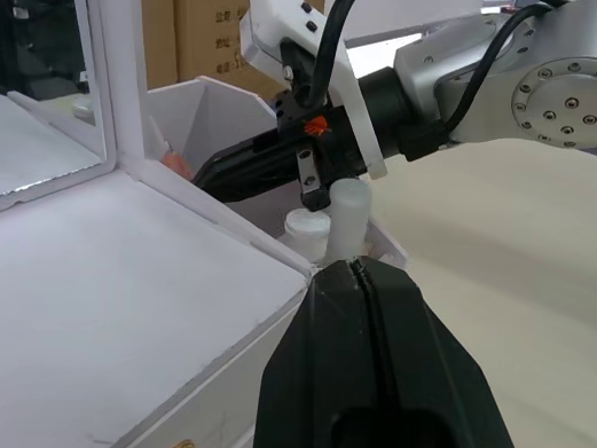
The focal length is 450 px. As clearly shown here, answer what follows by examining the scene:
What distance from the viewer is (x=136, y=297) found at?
6.85 inches

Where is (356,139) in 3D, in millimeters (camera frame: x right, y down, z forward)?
(30, -44, 233)

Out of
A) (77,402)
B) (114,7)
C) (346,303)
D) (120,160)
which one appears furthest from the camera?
(120,160)

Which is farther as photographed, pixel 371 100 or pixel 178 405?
pixel 371 100

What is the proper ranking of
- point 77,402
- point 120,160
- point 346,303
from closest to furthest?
point 346,303
point 77,402
point 120,160

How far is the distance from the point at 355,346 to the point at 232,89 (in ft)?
0.918

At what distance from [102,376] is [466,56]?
0.219 meters

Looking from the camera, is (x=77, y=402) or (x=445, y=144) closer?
(x=77, y=402)

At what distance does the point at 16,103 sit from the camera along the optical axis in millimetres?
195

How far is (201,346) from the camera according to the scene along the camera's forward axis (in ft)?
0.513

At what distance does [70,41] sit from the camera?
19.6 cm

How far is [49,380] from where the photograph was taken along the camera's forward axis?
0.143m

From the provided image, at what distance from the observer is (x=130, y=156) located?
22.8 cm

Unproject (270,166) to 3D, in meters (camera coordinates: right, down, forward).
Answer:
(-0.016, -0.033, 0.263)

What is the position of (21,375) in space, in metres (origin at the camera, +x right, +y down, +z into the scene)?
(-0.088, 0.048, 0.144)

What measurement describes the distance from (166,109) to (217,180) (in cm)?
8.0

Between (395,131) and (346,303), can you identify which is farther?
(395,131)

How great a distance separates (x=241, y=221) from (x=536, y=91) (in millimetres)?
154

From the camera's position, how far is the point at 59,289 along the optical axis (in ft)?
0.576

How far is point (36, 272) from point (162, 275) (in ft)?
0.164

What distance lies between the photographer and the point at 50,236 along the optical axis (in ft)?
0.659

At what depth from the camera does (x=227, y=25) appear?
528 millimetres

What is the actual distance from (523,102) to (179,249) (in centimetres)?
18.0
